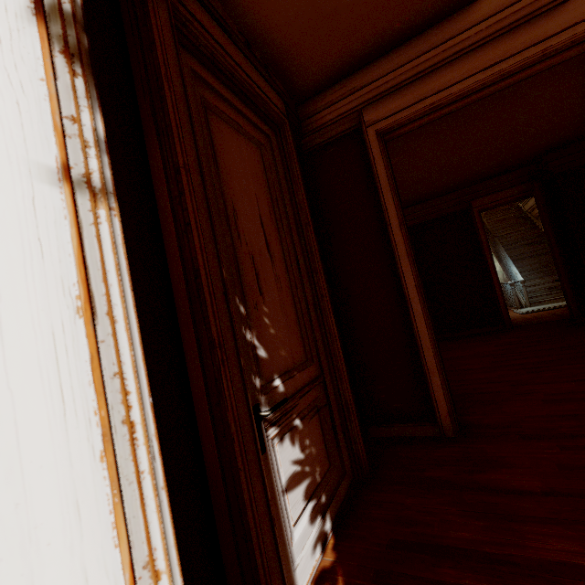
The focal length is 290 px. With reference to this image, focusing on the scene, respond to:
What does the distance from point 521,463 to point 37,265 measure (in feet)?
10.00

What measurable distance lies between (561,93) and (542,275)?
8.64m

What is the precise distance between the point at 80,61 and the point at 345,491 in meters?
2.70

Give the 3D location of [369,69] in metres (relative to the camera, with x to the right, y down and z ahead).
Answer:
(0.80, -2.33, 3.04)

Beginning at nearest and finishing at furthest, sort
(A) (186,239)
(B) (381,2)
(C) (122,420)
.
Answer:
(C) (122,420)
(A) (186,239)
(B) (381,2)

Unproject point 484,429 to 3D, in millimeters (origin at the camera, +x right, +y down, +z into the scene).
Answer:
(1853, 1316, 2816)

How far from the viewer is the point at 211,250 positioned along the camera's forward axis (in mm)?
1404

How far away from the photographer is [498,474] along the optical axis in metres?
2.13

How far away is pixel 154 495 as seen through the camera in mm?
450

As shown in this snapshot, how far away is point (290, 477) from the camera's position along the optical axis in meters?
1.76

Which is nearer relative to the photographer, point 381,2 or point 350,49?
point 381,2

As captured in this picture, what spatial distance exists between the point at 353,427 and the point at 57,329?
98.4 inches

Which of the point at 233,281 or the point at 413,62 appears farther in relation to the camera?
the point at 413,62

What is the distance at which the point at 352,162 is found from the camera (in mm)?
3254

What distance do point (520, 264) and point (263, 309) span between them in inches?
533

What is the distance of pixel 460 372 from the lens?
187 inches

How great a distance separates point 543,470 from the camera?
208 cm

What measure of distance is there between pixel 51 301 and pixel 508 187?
9.46m

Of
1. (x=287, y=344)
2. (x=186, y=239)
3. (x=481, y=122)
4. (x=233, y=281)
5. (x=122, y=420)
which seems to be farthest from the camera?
(x=481, y=122)

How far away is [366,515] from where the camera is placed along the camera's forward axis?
2016mm

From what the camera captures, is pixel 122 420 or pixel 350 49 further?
pixel 350 49

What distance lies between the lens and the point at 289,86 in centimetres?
312

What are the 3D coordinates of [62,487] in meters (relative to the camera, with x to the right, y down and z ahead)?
(-0.30, 0.26, 0.39)
